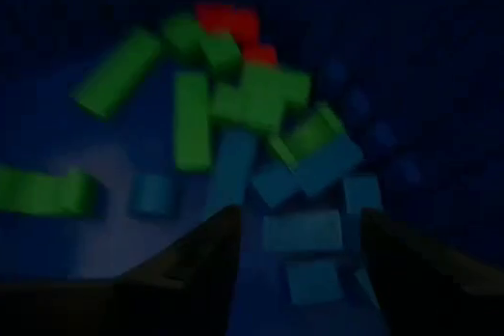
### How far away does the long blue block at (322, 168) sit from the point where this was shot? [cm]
23.9 centimeters

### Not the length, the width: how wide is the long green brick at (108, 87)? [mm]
35 millimeters

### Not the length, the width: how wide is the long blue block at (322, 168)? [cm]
2.6 centimeters

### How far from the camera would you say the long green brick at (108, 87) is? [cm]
25.7 centimeters

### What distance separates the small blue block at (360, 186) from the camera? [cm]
23.4 centimeters

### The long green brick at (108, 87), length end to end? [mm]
88 millimeters

